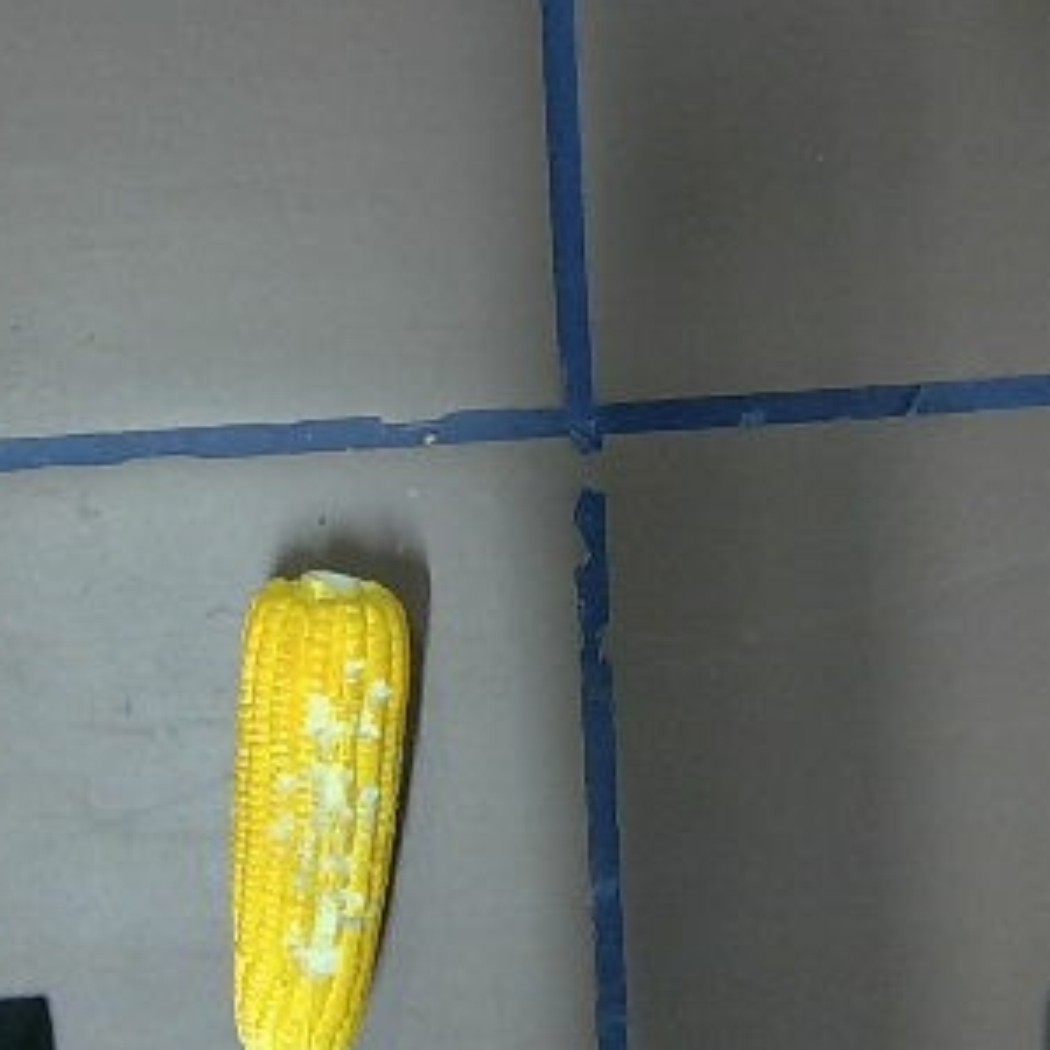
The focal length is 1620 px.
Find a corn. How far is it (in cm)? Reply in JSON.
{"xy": [327, 635], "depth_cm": 47.6}
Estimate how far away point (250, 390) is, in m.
0.498
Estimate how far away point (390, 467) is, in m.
0.502
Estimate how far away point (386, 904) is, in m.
0.528
